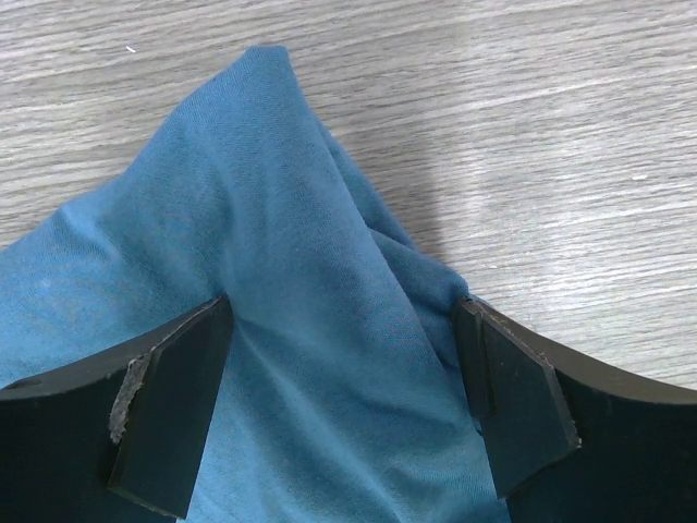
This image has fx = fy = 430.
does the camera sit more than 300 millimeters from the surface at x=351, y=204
no

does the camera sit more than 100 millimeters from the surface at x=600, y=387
no

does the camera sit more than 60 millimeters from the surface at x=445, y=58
yes

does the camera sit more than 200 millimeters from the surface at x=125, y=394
no

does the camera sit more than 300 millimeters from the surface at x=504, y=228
no

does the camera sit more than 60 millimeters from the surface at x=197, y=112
yes

